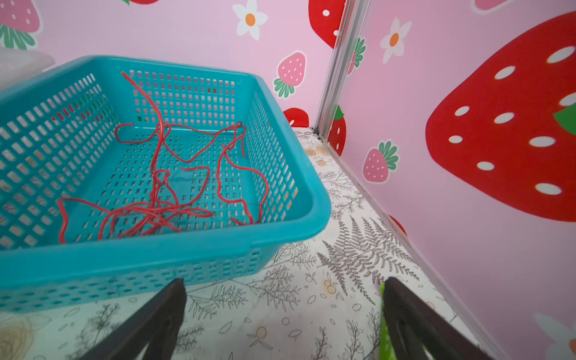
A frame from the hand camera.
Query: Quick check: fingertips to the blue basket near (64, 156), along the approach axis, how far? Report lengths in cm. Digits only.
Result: 13.9
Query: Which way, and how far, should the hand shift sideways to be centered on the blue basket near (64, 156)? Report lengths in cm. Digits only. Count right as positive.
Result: -23.9
